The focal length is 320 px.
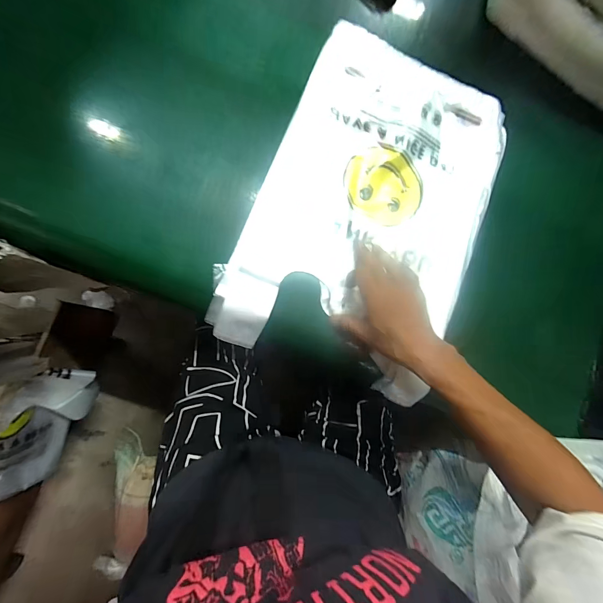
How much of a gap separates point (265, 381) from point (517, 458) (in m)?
0.375

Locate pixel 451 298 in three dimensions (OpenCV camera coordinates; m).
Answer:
(0.218, -0.005, 0.469)

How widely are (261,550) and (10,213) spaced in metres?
0.454

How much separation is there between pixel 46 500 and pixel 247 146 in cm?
106.4

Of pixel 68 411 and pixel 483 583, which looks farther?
pixel 68 411

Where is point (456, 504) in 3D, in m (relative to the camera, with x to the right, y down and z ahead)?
(0.280, 0.368, 0.584)

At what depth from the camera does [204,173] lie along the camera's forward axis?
41.2 cm

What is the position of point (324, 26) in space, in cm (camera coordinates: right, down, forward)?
(3.4, -39.5, 46.3)

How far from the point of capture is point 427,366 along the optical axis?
0.357m

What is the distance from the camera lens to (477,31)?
0.556 m

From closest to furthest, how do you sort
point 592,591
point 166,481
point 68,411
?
point 592,591 < point 166,481 < point 68,411

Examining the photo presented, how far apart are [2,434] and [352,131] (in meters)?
0.787

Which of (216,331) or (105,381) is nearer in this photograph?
(216,331)

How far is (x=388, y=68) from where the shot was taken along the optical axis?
459mm

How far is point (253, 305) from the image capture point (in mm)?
409

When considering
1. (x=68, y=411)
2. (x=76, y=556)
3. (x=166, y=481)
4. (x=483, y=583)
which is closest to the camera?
(x=483, y=583)

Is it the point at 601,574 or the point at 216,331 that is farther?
the point at 216,331

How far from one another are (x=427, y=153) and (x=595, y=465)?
498 millimetres

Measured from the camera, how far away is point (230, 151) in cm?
41.7

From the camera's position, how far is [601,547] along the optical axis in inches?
9.90

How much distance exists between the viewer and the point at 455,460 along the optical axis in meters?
0.638

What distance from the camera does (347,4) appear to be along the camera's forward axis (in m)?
0.475

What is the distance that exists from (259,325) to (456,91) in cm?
44.5
